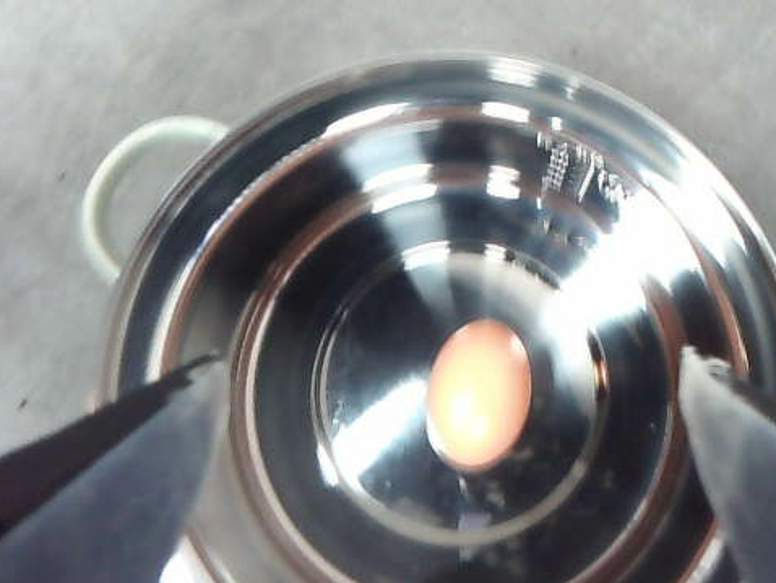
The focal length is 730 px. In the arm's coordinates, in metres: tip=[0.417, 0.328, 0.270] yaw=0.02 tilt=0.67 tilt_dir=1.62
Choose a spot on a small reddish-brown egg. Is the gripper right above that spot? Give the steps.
Small reddish-brown egg: at (479, 393)
Where the gripper would land: (472, 421)
Error right in the picture ~ 0.003 m
Error up in the picture ~ 0.012 m
Picture right, in the arm's axes = (cos(yaw), sin(yaw)) = (cos(0.02), sin(0.02)) = (1.000, 0.020)
Picture up, in the arm's axes = (-sin(yaw), cos(yaw)) = (-0.020, 1.000)
Move = error right * picture right + error up * picture up = 0.003 * (1.000, 0.020) + 0.012 * (-0.020, 1.000) = (0.003, 0.012) m
New position = tip + move = (0.417, 0.328) + (0.003, 0.012) = (0.420, 0.340) m
Distance to move = sqrt(0.003**2 + 0.012**2) = 0.012 m
Lined up (within 0.02 m)? 0.012 < 0.02, so yes
